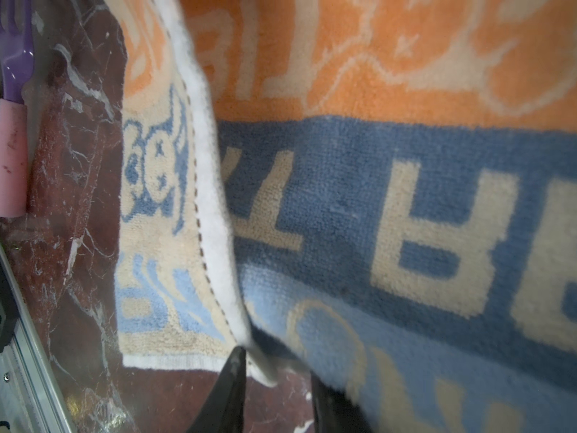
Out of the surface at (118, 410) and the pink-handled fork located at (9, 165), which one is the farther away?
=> The pink-handled fork located at (9, 165) is more distant.
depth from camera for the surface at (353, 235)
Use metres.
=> The camera is 0.088 metres from the surface at (353, 235).
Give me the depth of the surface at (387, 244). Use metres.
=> 0.085 metres.
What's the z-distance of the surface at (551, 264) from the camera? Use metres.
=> About 0.069 metres.
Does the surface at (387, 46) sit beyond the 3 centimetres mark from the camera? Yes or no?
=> Yes.
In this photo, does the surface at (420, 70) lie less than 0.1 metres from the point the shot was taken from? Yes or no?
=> Yes.
